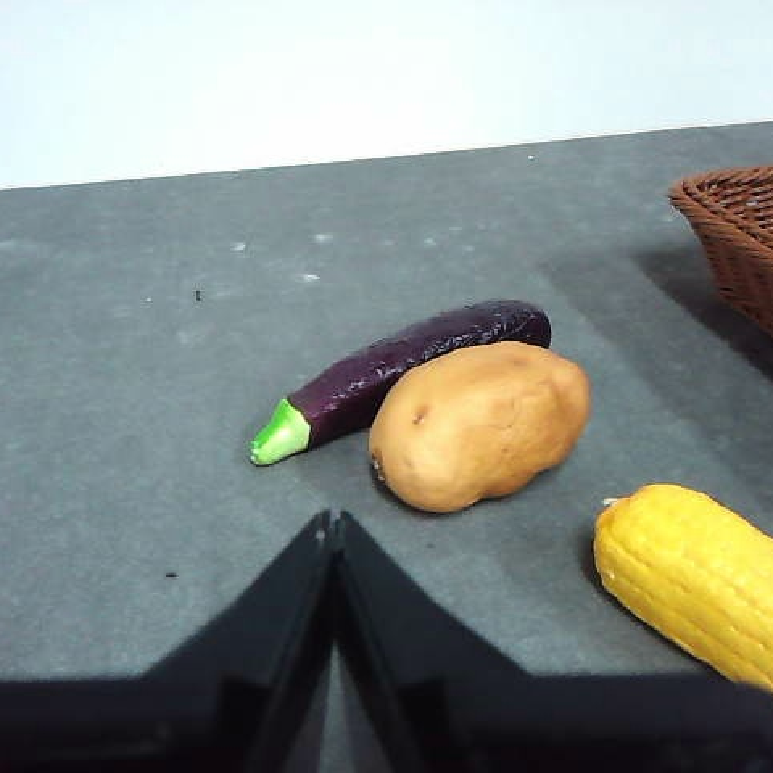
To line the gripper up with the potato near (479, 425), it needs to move 2.2 inches to the right.
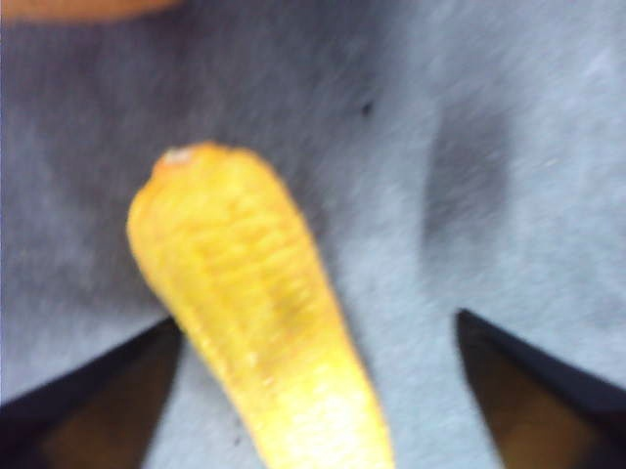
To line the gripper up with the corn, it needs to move 0.6 inches to the left.
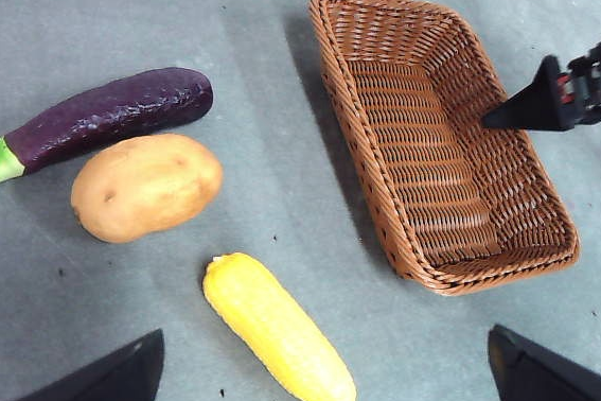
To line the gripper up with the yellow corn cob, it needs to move 1.2 inches to the left.
